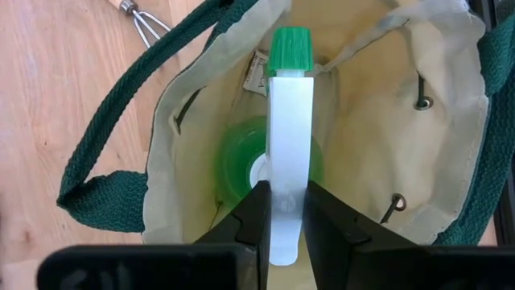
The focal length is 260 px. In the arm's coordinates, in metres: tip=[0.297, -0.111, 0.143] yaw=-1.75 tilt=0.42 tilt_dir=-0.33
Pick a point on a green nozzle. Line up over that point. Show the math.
Green nozzle: at (288, 40)
Going straight down, the gripper lands at: (283, 191)
Gap right in the picture ≈ -0.003 m
Gap up in the picture ≈ 0.052 m
Picture right, in the arm's axes = (cos(yaw), sin(yaw)) = (cos(-1.75), sin(-1.75)) = (-0.178, -0.984)
Picture up, in the arm's axes = (-sin(yaw), cos(yaw)) = (0.984, -0.178)
Move = gap right * picture right + gap up * picture up = -0.003 * (-0.178, -0.984) + 0.052 * (0.984, -0.178) = (0.052, -0.006) m
Goal = tip + move = (0.297, -0.111) + (0.052, -0.006) = (0.349, -0.117) m
Length of the move = sqrt(0.052^2 + (-0.006)^2) = 0.052 m
Already lined up (within 0.02 m)? 0.052 >= 0.02, so no
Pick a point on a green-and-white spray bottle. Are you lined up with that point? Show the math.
Green-and-white spray bottle: at (288, 121)
Going straight down, the gripper lands at: (283, 191)
Gap right in the picture ≈ -0.002 m
Gap up in the picture ≈ 0.026 m
Picture right, in the arm's axes = (cos(yaw), sin(yaw)) = (cos(-1.75), sin(-1.75)) = (-0.178, -0.984)
Picture up, in the arm's axes = (-sin(yaw), cos(yaw)) = (0.984, -0.178)
Move = gap right * picture right + gap up * picture up = -0.002 * (-0.178, -0.984) + 0.026 * (0.984, -0.178) = (0.026, -0.003) m
Goal = tip + move = (0.297, -0.111) + (0.026, -0.003) = (0.323, -0.114) m
Length of the move = sqrt(0.026^2 + (-0.003)^2) = 0.026 m
Lined up (within 0.02 m)? 0.026 >= 0.02, so no
